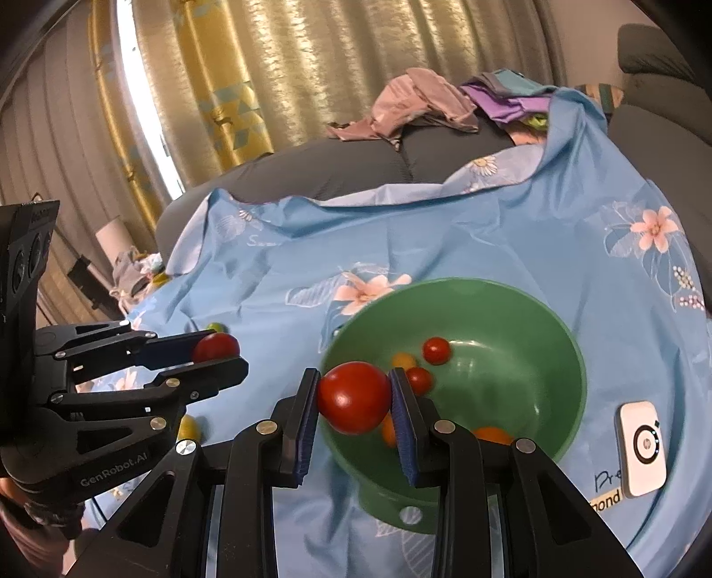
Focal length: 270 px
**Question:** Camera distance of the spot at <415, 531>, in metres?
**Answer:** The spot at <415, 531> sits about 0.107 m away.

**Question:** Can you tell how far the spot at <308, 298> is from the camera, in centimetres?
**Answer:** Estimated at 38.7 cm.

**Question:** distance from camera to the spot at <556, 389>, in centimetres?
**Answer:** Looks like 16.7 cm.

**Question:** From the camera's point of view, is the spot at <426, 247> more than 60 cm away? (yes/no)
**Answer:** no

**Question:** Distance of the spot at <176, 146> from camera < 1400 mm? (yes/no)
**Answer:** yes

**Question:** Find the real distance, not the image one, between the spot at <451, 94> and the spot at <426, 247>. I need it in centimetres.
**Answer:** Around 36.3 cm, point to point.

